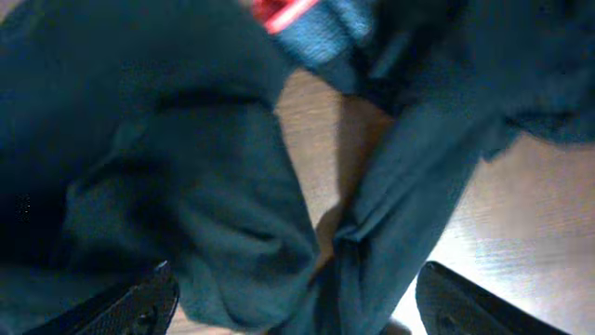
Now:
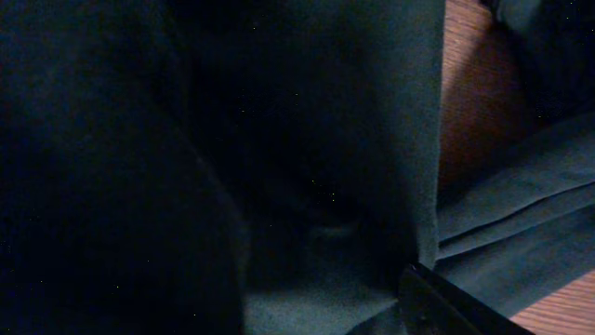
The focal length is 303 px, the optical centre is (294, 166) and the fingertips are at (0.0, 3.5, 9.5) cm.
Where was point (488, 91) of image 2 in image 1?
[363, 122]
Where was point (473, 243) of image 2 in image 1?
[382, 212]
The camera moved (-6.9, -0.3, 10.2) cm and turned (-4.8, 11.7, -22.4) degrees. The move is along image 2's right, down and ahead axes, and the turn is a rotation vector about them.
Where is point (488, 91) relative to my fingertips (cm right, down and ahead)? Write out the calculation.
Match in image 1: (363, 122)
Lens distortion: small
Without the rotation = (363, 122) rotated by (4.8, -11.7, 22.4) degrees = (318, 115)
Shift in x = 318 - 488 = -170 px
Pixels from centre = 318 - 294 = 24 px
Depth = (focal length * move right - pixels from centre * move ahead) / shift = (303 * (-6.9) - 24 * 10.2) / (-170) = (-2090.7 - 244.8) / (-170) = -2335.5 / (-170) = 13.7 cm
Right of the camera = (x - centre x) * depth / focal length = (488 - 294) * 13.7 / 303 = 8.8 cm
Down from the camera = (y - centre y) * depth / focal length = (91 - 166) * 13.7 / 303 = -3.4 cm
From the fingertips = (right, down, depth) - fingertips = (8.8, -3.4, 13.7) - (0.0, 3.5, 9.5) = (8.8, -6.9, 4.2) cm
Is that point where the fingertips would close? no
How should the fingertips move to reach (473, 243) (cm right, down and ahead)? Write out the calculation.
Match in image 1: (382, 212)
Lens distortion: small
Without the rotation = (382, 212) rotated by (4.8, -11.7, 22.4) degrees = (301, 203)
Shift in x = 301 - 473 = -172 px
Pixels from centre = 301 - 294 = 7 px
Depth = (focal length * move right - pixels from centre * move ahead) / shift = (303 * (-6.9) - 7 * 10.2) / (-172) = (-2090.7 - 71.4) / (-172) = -2162.1 / (-172) = 12.6 cm
Right of the camera = (x - centre x) * depth / focal length = (473 - 294) * 12.6 / 303 = 7.4 cm
Down from the camera = (y - centre y) * depth / focal length = (243 - 166) * 12.6 / 303 = 3.2 cm
From the fingertips = (right, down, depth) - fingertips = (7.4, 3.2, 12.6) - (0.0, 3.5, 9.5) = (7.4, -0.3, 3.1) cm
Is that point where the fingertips would close? no
